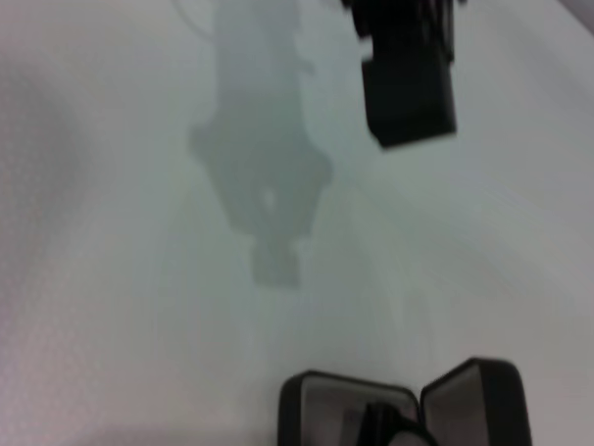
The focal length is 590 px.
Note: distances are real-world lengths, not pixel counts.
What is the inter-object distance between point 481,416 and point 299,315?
9.7 centimetres

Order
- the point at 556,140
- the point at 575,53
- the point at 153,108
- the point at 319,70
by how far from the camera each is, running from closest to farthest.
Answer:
the point at 153,108, the point at 319,70, the point at 556,140, the point at 575,53

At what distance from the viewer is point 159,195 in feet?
0.853

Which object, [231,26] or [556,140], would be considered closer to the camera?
[231,26]

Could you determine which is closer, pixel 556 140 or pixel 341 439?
pixel 341 439

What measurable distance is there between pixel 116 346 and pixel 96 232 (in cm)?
4.6

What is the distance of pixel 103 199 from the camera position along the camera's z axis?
244mm

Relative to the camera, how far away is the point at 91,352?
0.222m

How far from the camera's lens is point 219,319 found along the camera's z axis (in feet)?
0.844

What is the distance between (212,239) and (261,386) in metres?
0.068

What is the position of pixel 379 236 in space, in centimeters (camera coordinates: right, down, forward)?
(4.7, 0.8, 33.6)

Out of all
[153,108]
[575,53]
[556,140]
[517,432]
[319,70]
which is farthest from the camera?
[575,53]

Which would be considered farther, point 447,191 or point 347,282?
point 447,191

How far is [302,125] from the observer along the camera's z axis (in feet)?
1.080

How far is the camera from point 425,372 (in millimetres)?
319

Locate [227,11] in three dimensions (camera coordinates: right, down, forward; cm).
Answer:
(-3.7, -11.5, 32.4)

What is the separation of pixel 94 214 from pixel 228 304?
69 mm

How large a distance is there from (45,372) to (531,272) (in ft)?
1.057

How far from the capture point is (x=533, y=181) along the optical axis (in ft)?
1.511

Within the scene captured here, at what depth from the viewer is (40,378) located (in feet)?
0.685

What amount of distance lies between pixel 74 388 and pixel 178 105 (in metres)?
0.136

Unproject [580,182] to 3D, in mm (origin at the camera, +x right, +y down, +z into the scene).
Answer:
(240, -34, 505)

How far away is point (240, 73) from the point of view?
314 mm
